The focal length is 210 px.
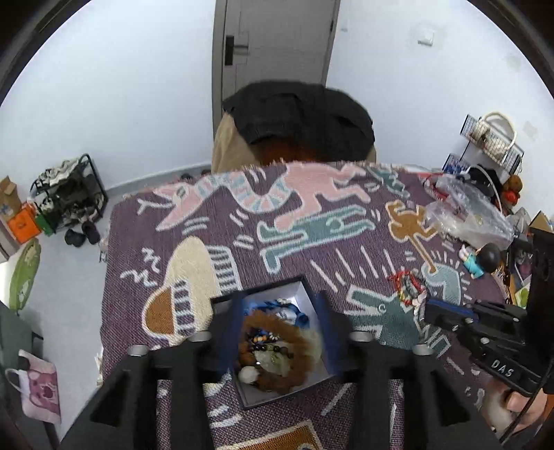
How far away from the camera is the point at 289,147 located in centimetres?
62.9

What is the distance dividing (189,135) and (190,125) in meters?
0.09

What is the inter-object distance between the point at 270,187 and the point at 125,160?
1535mm

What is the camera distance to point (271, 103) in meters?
0.50

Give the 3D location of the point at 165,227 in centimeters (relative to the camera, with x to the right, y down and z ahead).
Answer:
(-19.1, -2.2, 32.4)

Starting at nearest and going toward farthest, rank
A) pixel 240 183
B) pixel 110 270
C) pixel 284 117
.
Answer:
pixel 110 270 → pixel 240 183 → pixel 284 117

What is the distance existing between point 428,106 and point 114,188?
2228 mm

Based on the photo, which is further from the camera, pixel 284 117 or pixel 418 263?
pixel 284 117

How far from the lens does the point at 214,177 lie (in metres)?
0.39

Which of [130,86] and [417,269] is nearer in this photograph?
[417,269]

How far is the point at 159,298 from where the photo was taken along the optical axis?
247 millimetres

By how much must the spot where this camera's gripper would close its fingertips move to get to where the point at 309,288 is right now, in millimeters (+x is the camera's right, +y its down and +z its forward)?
(33, 17, 94)

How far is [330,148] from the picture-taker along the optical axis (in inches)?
22.95

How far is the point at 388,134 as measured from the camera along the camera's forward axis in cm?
101.5

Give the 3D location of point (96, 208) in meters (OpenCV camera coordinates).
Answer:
(-1.410, -0.253, 1.189)

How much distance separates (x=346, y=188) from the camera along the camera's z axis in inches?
17.71

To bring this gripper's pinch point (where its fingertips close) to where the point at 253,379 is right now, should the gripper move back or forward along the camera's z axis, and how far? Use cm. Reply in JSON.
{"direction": "forward", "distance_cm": 5.1}

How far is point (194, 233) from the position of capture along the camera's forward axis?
1.065ft

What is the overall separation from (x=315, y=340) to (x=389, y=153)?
120.7cm

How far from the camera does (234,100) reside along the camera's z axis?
505 millimetres

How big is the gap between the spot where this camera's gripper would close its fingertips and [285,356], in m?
0.12

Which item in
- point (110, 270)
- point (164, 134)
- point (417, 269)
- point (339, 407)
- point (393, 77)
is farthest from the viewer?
point (164, 134)

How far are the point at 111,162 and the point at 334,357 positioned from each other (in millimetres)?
1851

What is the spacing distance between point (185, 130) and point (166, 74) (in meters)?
0.48

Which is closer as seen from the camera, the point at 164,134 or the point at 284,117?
the point at 284,117

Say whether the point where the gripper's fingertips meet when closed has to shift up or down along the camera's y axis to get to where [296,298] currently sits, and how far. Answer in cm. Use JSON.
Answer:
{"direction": "down", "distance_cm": 3.4}

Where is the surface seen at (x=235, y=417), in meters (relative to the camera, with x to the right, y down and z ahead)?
(-0.047, 0.191, 0.169)
